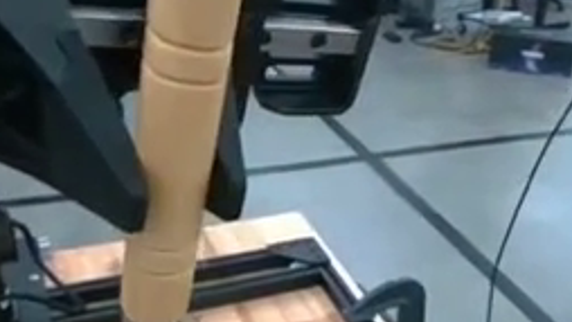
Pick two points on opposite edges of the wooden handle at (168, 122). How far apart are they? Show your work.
Real span ≈ 1.6 cm
Opposite edges: (138, 119), (217, 129)
Span in the image = √((217 - 138)² + (129 - 119)²) = 80 px
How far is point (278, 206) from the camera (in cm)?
292.7
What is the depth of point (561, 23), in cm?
529.6
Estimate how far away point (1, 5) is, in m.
0.162
